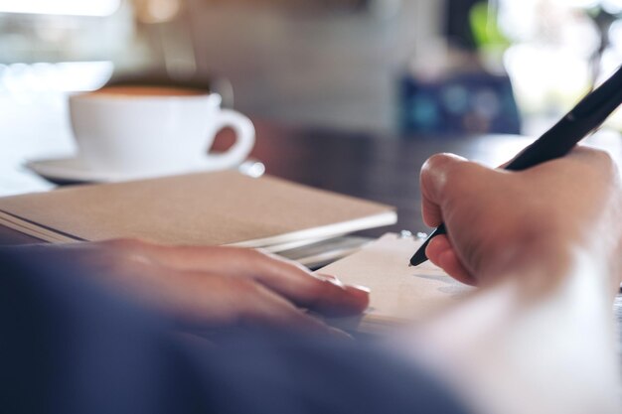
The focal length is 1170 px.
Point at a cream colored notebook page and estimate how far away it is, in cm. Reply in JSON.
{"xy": [394, 283], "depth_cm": 51.0}
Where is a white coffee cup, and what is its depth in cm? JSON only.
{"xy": [155, 130], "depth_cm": 75.2}
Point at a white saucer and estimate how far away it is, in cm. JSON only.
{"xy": [102, 176], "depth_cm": 74.6}
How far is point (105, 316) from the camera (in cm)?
41.6
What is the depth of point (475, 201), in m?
0.470
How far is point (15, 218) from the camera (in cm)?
54.9
